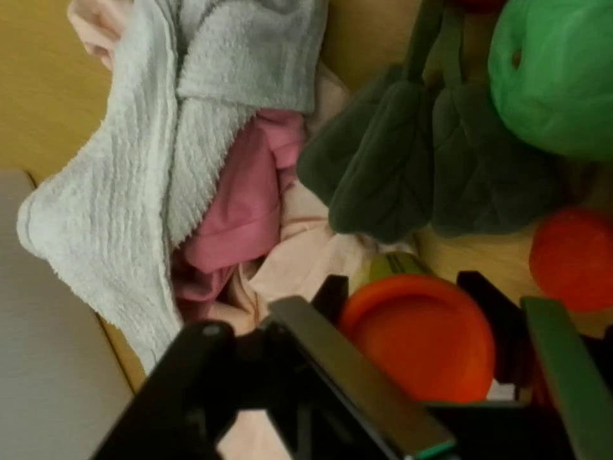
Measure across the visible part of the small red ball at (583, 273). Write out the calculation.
Physical span ~ 4.5 cm
Endpoints: (574, 312), (598, 212)
Span in the image = sqrt((598 - 574)**2 + (312 - 212)**2) = 103 px
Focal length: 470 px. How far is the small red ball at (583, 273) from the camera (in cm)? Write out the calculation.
Depth = focal length * physical span / span in the image = 470 * 4.5 / 103 = 20.5 cm
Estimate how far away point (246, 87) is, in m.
0.228
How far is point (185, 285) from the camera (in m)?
0.279
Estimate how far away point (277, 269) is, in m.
0.265
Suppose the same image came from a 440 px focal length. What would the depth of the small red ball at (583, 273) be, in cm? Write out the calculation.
Depth = focal length * physical span / span in the image = 440 * 4.5 / 103 = 19.2 cm
